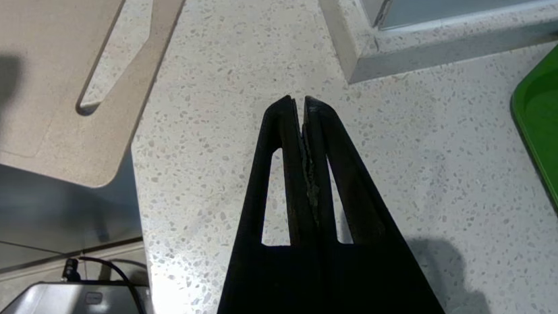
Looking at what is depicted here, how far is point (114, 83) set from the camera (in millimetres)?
311

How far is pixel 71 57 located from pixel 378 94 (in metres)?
0.23

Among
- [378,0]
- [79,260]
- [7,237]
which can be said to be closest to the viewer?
[378,0]

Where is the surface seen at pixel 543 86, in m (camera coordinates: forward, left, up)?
(0.315, -0.188, 0.051)

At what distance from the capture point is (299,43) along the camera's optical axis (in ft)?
1.06

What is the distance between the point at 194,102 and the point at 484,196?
207 millimetres

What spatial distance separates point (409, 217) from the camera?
0.29 meters

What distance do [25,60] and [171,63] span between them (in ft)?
0.36

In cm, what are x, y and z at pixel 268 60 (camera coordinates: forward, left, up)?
(31.9, 0.8, 7.1)

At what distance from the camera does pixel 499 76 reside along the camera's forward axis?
12.70 inches

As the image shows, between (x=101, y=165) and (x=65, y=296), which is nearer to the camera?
(x=101, y=165)

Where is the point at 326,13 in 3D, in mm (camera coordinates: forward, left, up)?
(316, -35, 106)

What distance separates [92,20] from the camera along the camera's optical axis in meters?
0.33

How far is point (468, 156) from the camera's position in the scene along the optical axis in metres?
0.30

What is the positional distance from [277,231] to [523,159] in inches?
6.95

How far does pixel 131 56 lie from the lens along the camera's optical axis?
31.8 cm

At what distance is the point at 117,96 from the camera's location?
1.010 feet

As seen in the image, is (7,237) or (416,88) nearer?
(416,88)

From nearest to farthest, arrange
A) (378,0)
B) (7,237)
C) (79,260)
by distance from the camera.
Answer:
1. (378,0)
2. (7,237)
3. (79,260)

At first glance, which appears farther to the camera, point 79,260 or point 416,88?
point 79,260

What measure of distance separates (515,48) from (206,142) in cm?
23.8

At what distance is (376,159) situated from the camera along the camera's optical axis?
30.1 cm

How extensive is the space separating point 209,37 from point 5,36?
158 millimetres
